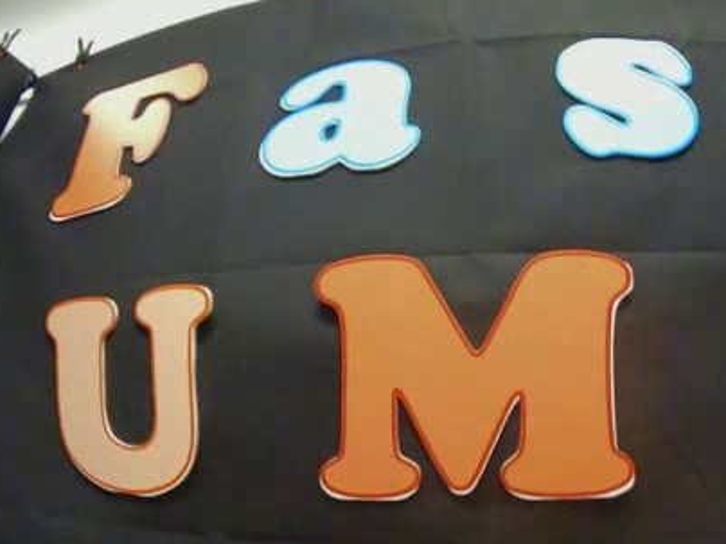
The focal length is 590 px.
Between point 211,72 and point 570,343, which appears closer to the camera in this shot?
point 570,343

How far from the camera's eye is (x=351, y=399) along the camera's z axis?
67.4 cm

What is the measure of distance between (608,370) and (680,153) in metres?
0.359

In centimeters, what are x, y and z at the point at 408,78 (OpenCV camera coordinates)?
(5.5, -33.0, 81.1)

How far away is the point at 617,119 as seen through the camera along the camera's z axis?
28.49 inches

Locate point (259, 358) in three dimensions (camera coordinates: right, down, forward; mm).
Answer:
(-135, 122, 729)

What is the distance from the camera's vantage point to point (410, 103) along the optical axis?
31.32 inches

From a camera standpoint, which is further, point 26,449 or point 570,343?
point 26,449

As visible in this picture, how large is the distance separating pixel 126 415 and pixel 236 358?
0.713ft

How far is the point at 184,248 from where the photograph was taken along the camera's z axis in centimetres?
82.1

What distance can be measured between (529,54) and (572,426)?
0.602 m

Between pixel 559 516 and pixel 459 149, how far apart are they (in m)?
0.550

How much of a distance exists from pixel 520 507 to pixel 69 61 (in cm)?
135.9

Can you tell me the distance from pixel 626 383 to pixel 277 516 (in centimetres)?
47.9

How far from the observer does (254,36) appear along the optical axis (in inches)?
36.31

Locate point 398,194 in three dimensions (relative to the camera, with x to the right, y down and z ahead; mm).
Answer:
(43, -116, 750)

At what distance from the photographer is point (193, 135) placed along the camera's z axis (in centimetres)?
88.7

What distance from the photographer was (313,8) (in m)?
0.907

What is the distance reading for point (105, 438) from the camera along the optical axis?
77.9 cm

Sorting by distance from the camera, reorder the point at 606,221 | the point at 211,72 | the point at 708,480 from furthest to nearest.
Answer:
1. the point at 211,72
2. the point at 606,221
3. the point at 708,480

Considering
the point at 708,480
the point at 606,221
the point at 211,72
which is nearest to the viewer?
the point at 708,480

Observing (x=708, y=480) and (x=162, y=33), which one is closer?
(x=708, y=480)

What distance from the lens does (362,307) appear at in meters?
0.705
